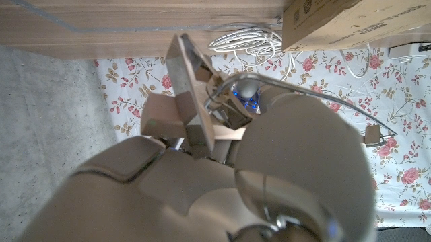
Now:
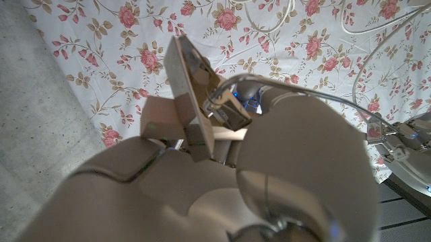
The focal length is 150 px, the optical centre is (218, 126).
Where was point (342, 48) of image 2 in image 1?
[342, 92]
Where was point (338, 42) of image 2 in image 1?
[337, 88]
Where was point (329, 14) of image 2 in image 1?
[323, 69]
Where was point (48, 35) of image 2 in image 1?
[110, 97]
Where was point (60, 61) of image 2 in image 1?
[113, 115]
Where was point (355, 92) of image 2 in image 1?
hidden
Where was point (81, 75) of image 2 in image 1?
[125, 125]
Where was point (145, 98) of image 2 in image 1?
hidden
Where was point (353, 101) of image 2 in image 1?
hidden
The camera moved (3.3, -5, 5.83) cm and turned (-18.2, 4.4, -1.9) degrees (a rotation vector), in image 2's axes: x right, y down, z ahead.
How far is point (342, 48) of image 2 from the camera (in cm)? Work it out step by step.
Match in image 1: (342, 92)
Lens distortion: small, but non-square pixels can throw off triangulation
Depth ~ 56.9 cm
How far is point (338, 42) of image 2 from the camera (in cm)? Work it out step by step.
Match in image 1: (337, 88)
Lens distortion: small, but non-square pixels can throw off triangulation
Depth ~ 55.9 cm
